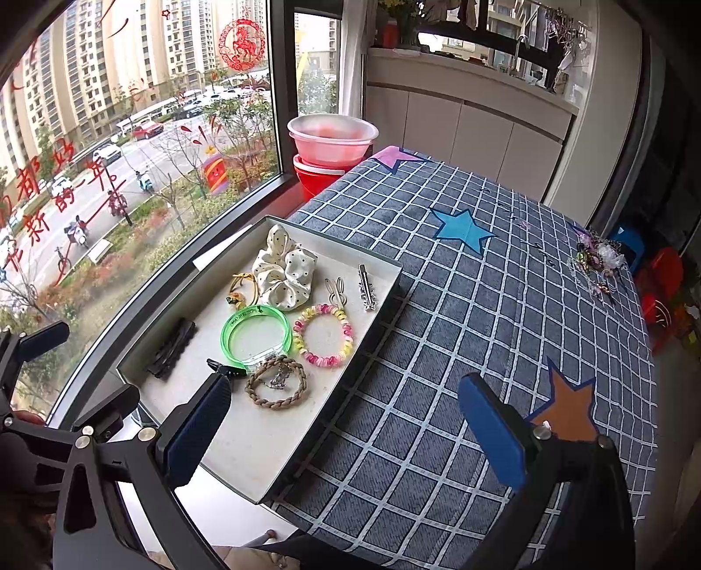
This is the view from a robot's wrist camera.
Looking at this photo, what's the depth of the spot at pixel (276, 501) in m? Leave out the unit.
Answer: 0.182
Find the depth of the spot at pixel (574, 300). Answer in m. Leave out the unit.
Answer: 0.326
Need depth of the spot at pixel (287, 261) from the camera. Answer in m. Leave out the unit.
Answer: 0.306
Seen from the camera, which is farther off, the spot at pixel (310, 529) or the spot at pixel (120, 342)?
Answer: spot at pixel (120, 342)
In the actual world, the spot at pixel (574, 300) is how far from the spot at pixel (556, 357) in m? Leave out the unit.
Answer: 0.139
